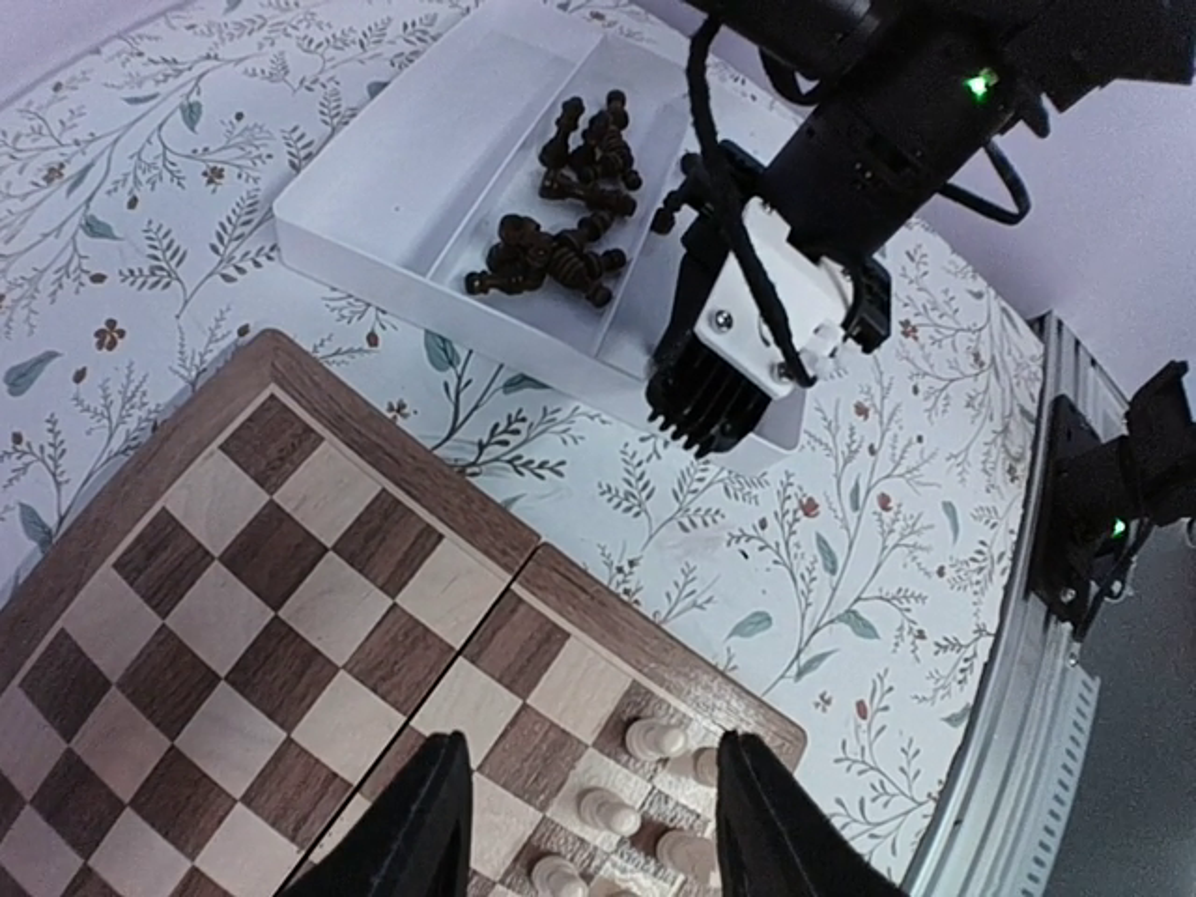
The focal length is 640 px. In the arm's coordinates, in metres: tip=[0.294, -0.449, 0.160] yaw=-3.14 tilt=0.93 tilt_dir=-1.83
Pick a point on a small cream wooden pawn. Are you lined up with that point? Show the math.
Small cream wooden pawn: pixel (654, 739)
Where the gripper would land if it went straight down: (476, 736)
Error right in the image: about 0.063 m
Error up in the image: about 0.000 m
Image right, in the arm's axes = (cos(yaw), sin(yaw)) = (cos(-3.14), sin(-3.14)) = (-1.000, -0.002)
Image up, in the arm's axes = (-sin(yaw), cos(yaw)) = (0.002, -1.000)
Move = error right * image right + error up * image up = 0.063 * (-1.000, -0.002) + 0.000 * (0.002, -1.000) = (-0.063, 0.000) m
New position = tip + move = (0.294, -0.449) + (-0.063, 0.000) = (0.231, -0.449) m
Distance to move = sqrt((-0.063)^2 + 0.000^2) = 0.063 m
Lined up (within 0.02 m)? 0.063 >= 0.02, so no
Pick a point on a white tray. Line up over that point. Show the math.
White tray: pixel (393, 213)
Where the gripper would land if it went straight down: (476, 736)
Error right in the image: about -0.061 m
Error up in the image: about 0.241 m
Image right, in the arm's axes = (cos(yaw), sin(yaw)) = (cos(-3.14), sin(-3.14)) = (-1.000, -0.002)
Image up, in the arm's axes = (-sin(yaw), cos(yaw)) = (0.002, -1.000)
Move = error right * image right + error up * image up = -0.061 * (-1.000, -0.002) + 0.241 * (0.002, -1.000) = (0.061, -0.241) m
New position = tip + move = (0.294, -0.449) + (0.061, -0.241) = (0.355, -0.690) m
Distance to move = sqrt(0.061^2 + (-0.241)^2) = 0.249 m
Lined up before moving (within 0.02 m)? 0.249 >= 0.02, so no
